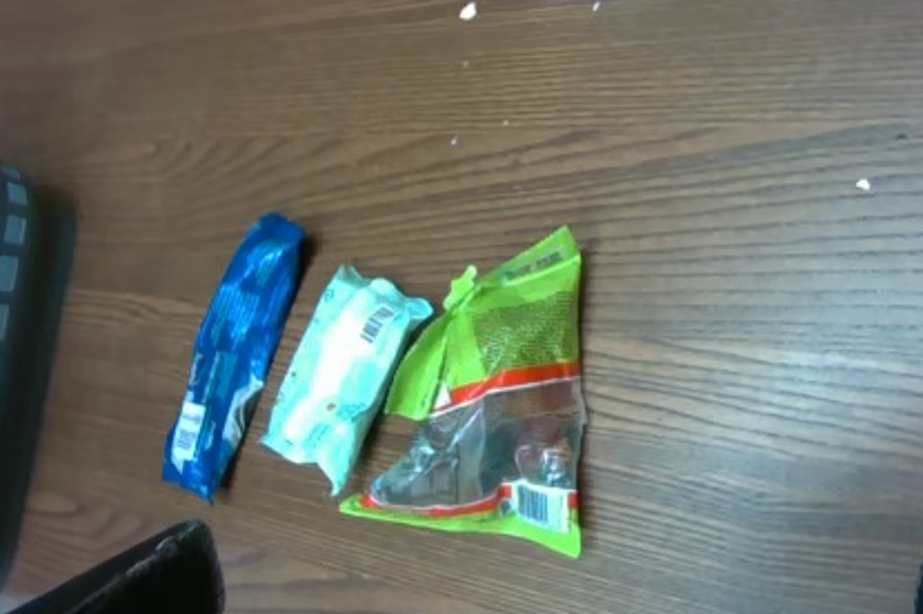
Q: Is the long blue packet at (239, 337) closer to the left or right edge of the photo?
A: Left
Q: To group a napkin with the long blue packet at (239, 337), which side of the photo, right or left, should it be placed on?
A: Left
